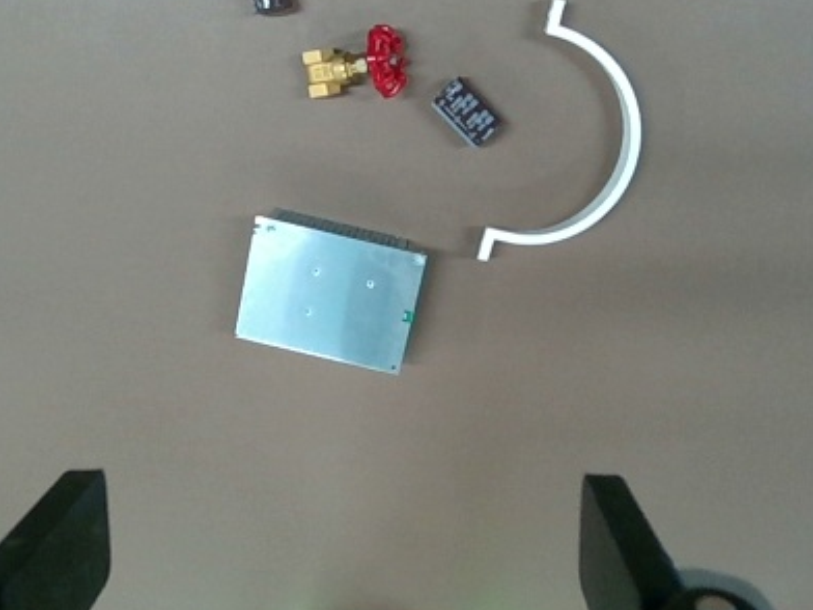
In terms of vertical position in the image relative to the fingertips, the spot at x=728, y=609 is further down.
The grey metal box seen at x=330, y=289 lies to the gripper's left.
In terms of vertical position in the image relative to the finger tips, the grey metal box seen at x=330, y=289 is further up.
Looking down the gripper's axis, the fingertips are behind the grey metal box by 440 millimetres.
